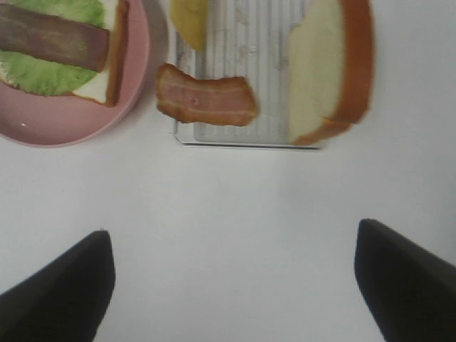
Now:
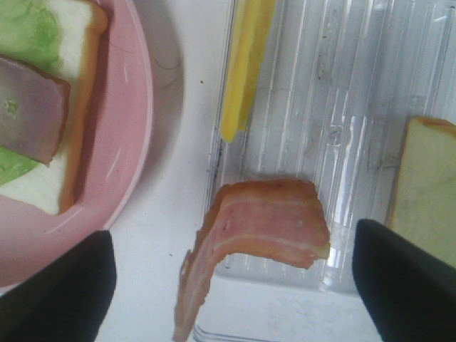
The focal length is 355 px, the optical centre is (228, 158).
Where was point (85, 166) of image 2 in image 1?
[118, 81]
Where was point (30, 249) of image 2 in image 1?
[91, 130]
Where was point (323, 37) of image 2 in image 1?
[238, 1]
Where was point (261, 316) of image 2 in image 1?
[225, 164]
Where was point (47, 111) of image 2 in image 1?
[99, 45]
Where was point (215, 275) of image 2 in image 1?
[195, 141]
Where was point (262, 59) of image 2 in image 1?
[207, 16]
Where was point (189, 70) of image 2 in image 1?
[170, 28]
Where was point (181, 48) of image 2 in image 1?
[165, 17]
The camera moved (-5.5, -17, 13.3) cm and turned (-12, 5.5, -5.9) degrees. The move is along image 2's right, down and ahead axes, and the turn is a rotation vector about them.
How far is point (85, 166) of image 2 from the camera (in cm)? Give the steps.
In image 1: (118, 81)
Lens distortion: small
Without the rotation = (118, 81) rotated by (12, -5.5, 5.9) degrees = (83, -21)
Shift in y = -21 - 166 = -187 px
Pixels from centre = -21 - 158 = -179 px
Depth = (focal length * move down - pixels from centre * move ahead) / shift = (355 * (-17) - (-179) * 13.3) / (-187) = (-6035 - (-2380.7)) / (-187) = -3654.3 / (-187) = 19.5 cm
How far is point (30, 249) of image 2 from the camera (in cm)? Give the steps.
In image 1: (91, 130)
Lens distortion: small
Without the rotation = (91, 130) rotated by (12, -5.5, 5.9) degrees = (51, 32)
Shift in y = 32 - 249 = -217 px
Pixels from centre = 32 - 158 = -126 px
Depth = (focal length * move down - pixels from centre * move ahead) / shift = (355 * (-17) - (-126) * 13.3) / (-217) = (-6035 - (-1675.8)) / (-217) = -4359.2 / (-217) = 20.1 cm
